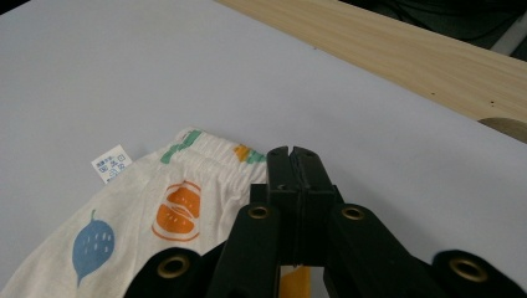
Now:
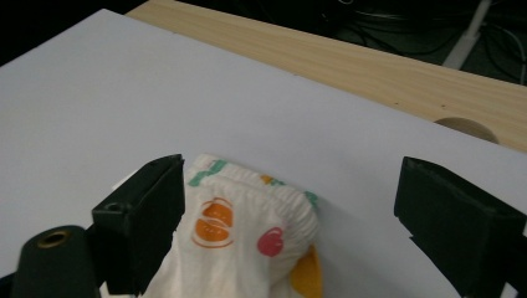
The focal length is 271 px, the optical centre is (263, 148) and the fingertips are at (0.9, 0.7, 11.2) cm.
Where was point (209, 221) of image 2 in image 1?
[174, 208]
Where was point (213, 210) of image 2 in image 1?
[180, 195]
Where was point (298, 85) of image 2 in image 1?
[319, 60]
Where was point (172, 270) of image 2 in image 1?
[127, 259]
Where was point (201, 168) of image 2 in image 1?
[177, 141]
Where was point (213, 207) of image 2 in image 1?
[180, 192]
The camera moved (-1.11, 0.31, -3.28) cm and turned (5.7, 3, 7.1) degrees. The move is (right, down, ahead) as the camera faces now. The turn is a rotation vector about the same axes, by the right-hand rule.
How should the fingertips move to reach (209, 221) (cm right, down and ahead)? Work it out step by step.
In image 1: (174, 208)
Lens distortion: small
Corrected for the turn = (174, 208) rotated by (-5.7, -3, -7.1) degrees = (165, 250)
Parallax in x = 165 − 209 = -44 px
Pixels from centre = 165 − 263 = -98 px
Depth = (focal length × move right − pixels from centre × move ahead) ÷ parallax = (271 × (-1.11) − (-98) × (-3.28)) ÷ (-44) = (-300.81 − 321.44) ÷ (-44) = -622.25 ÷ (-44) = 14.1 cm
Right of the camera = (x − centre x) × depth ÷ focal length = (209 − 263) × 14.1 ÷ 271 = -2.8 cm
Down from the camera = (y − centre y) × depth ÷ focal length = (221 − 148) × 14.1 ÷ 271 = 3.8 cm
Offset = (right, down, depth) − fingertips = (-2.8, 3.8, 14.1) − (0.9, 0.7, 11.2) = (-3.7, 3.1, 2.9) cm
Between the fingers? no
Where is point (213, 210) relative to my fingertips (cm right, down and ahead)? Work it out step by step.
In image 1: (180, 195)
Lens distortion: small
Corrected for the turn = (180, 195) rotated by (-5.7, -3, -7.1) degrees = (170, 236)
Parallax in x = 170 − 213 = -43 px
Pixels from centre = 170 − 263 = -93 px
Depth = (focal length × move right − pixels from centre × move ahead) ÷ parallax = (271 × (-1.11) − (-93) × (-3.28)) ÷ (-43) = (-300.81 − 305.04) ÷ (-43) = -605.85 ÷ (-43) = 14.1 cm
Right of the camera = (x − centre x) × depth ÷ focal length = (213 − 263) × 14.1 ÷ 271 = -2.6 cm
Down from the camera = (y − centre y) × depth ÷ focal length = (210 − 148) × 14.1 ÷ 271 = 3.2 cm
Offset = (right, down, depth) − fingertips = (-2.6, 3.2, 14.1) − (0.9, 0.7, 11.2) = (-3.5, 2.5, 2.9) cm
Between the fingers? no
